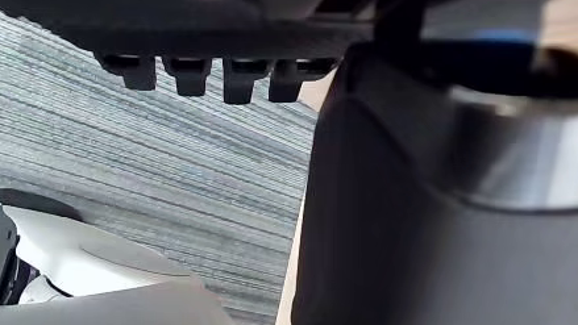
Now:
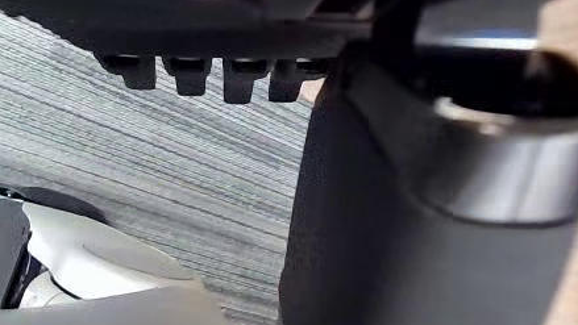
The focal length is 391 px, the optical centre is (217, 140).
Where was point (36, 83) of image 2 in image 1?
[4, 78]
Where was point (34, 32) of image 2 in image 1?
[1, 24]
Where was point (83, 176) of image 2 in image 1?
[58, 176]
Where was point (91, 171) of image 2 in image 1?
[66, 170]
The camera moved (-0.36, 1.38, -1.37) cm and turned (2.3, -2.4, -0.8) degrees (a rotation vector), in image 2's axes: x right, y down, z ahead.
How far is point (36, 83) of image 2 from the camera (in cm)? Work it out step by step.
Same point in image 1: (4, 78)
Lens distortion: small
With the camera's turn undone = (4, 78) rotated by (-2.3, 2.4, 0.8) degrees = (27, 92)
Parallax in x = 27 - 36 = -9 px, too small to triangulate
Estimated depth ≈ 47.2 cm
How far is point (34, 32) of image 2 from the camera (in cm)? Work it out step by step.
Same point in image 1: (1, 24)
Lens distortion: small
With the camera's turn undone = (1, 24) rotated by (-2.3, 2.4, 0.8) degrees = (26, 40)
Parallax in x = 26 - 34 = -8 px, too small to triangulate
Estimated depth ≈ 47.7 cm
